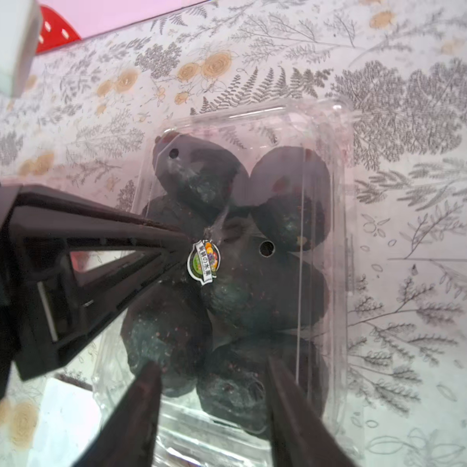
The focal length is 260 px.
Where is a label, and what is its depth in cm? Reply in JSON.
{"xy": [204, 260], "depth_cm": 15.0}
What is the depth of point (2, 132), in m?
0.490
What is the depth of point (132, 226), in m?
0.123
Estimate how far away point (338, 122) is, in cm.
24.3
